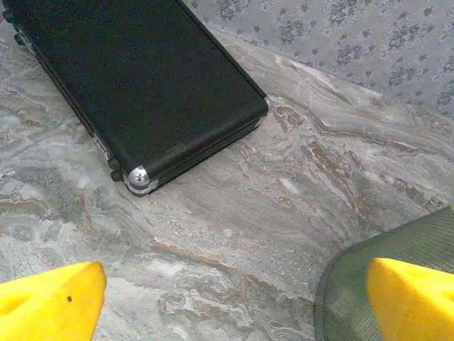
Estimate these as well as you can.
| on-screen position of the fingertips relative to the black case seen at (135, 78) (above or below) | below |
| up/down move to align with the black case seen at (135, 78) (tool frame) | up 3 cm |
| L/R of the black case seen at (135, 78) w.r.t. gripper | left |
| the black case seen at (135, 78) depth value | 32 cm |
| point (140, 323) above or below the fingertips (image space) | below |
